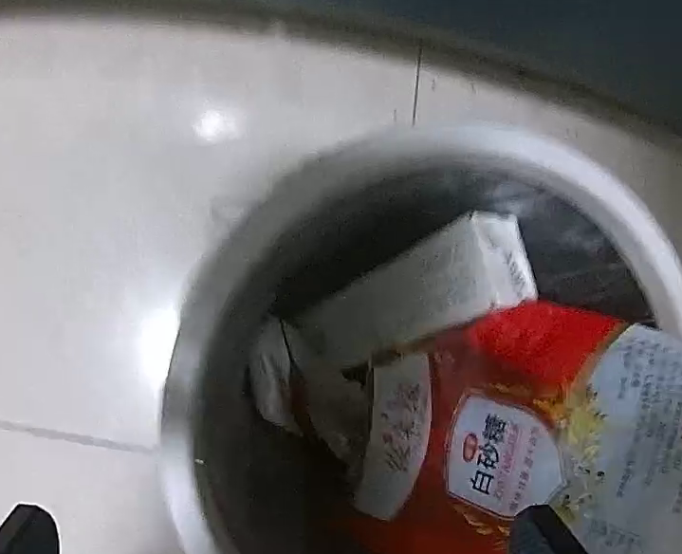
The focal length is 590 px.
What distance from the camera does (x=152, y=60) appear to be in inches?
18.32

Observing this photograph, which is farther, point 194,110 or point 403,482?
point 194,110

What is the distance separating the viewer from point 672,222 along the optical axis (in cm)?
54.7

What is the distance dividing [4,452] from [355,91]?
1.460 ft

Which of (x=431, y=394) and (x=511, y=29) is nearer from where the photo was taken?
(x=431, y=394)

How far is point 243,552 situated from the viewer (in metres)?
0.222

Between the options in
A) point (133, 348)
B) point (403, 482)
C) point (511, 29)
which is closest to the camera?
point (403, 482)

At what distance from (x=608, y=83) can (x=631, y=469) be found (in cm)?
30.6

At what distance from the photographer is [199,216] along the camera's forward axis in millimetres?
468

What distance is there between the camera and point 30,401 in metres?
0.439

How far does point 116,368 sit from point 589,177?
38.5 centimetres

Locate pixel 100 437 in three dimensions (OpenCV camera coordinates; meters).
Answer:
(-0.203, 0.134, 0.448)

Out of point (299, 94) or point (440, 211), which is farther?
point (299, 94)

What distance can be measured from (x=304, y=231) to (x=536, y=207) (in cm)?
11.0

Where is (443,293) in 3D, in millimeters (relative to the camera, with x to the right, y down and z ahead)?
(52, 8, 291)

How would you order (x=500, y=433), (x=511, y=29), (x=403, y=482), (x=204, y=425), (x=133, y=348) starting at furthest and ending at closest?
(x=133, y=348) → (x=511, y=29) → (x=403, y=482) → (x=500, y=433) → (x=204, y=425)

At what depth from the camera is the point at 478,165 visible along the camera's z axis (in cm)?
24.4

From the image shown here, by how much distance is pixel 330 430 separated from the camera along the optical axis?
0.358m

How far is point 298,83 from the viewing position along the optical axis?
19.13 inches

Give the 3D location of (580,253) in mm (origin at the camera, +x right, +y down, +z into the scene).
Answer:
(118, -14, 271)

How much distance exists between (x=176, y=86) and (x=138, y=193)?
9.9 cm

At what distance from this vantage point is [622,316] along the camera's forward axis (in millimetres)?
270

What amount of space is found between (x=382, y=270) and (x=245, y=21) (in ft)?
0.964
